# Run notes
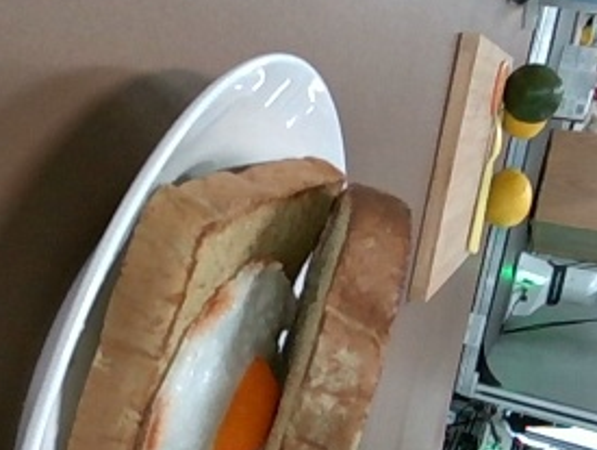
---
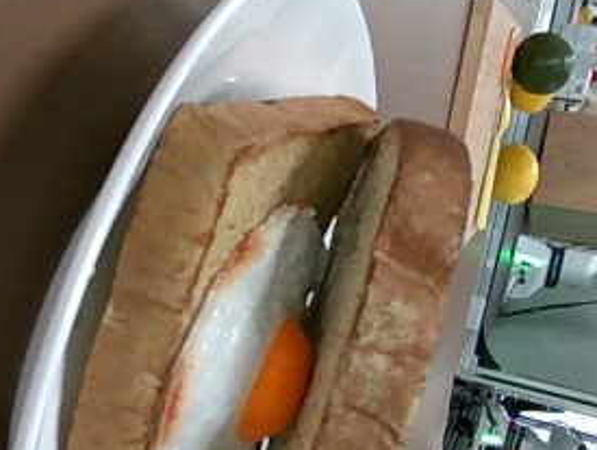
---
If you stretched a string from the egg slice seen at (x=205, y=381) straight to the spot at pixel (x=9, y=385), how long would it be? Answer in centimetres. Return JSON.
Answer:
{"result_cm": 4.2}
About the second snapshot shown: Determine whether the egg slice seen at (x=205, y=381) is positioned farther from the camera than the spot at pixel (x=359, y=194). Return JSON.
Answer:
{"result": false}
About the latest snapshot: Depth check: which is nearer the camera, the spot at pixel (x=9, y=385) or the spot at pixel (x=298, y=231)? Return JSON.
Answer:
{"result": "spot at pixel (x=9, y=385)"}
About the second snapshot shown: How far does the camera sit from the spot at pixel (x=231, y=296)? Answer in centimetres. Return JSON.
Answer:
{"result_cm": 18.2}
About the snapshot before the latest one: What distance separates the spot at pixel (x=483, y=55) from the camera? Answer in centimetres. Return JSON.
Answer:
{"result_cm": 77.2}
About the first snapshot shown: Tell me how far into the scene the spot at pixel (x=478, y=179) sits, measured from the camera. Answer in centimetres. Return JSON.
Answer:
{"result_cm": 95.4}
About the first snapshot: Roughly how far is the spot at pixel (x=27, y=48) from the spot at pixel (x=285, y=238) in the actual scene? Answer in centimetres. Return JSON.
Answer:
{"result_cm": 10.6}
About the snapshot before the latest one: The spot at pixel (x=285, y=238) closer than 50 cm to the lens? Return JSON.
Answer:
{"result": true}
